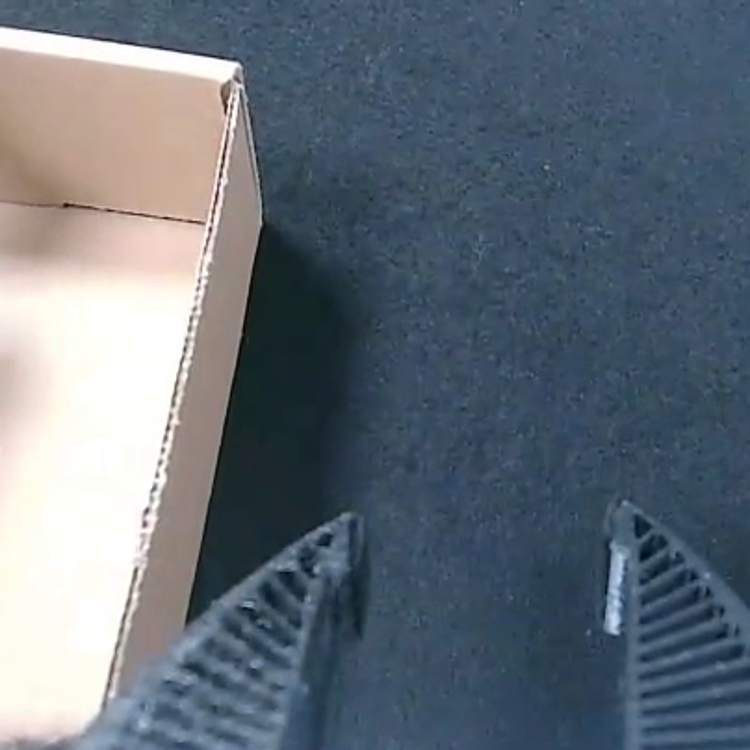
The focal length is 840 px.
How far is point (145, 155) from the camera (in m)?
0.196
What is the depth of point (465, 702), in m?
0.180
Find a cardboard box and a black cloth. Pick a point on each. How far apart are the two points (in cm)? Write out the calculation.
Cardboard box: at (65, 203), depth ≈ 21.7 cm
Black cloth: at (710, 260), depth ≈ 22.9 cm
Offset across the image ≈ 17.0 cm
Depth offset = 22.9 − 21.7 = 1.2 cm
Total distance = √(offset across the image² + depth offset²) = √(17.0² + 1.2²) = 17.0 cm
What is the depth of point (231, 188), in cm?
17.4
